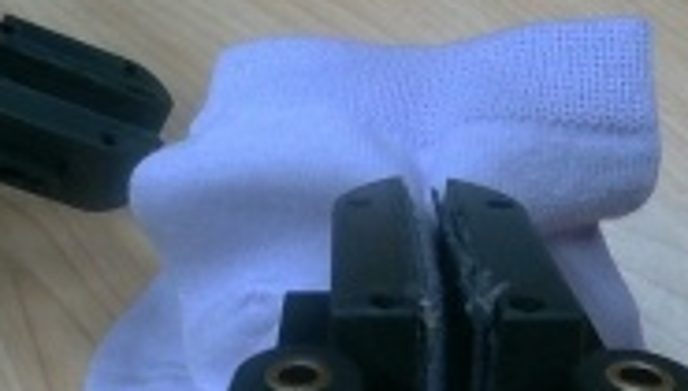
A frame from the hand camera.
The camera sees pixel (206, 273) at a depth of 11 cm.
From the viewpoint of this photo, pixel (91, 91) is 18 cm away.
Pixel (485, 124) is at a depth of 10 cm.
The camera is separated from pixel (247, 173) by 10 cm.
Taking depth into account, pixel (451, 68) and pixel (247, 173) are 3 cm apart.
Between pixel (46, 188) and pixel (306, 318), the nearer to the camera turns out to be pixel (306, 318).
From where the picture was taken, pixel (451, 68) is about 11 cm away.
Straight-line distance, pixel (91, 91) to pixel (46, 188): 2 cm.
